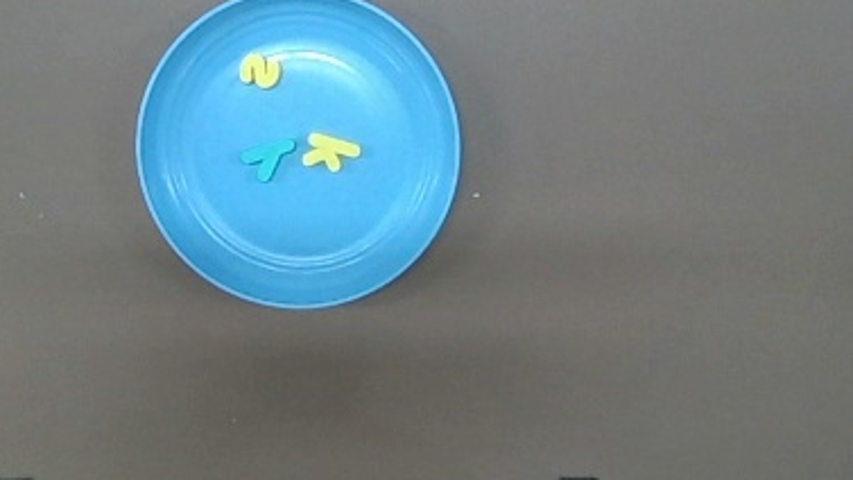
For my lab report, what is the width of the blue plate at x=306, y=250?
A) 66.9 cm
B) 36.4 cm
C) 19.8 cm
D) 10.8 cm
C
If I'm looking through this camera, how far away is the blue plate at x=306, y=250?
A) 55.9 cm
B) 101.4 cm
A
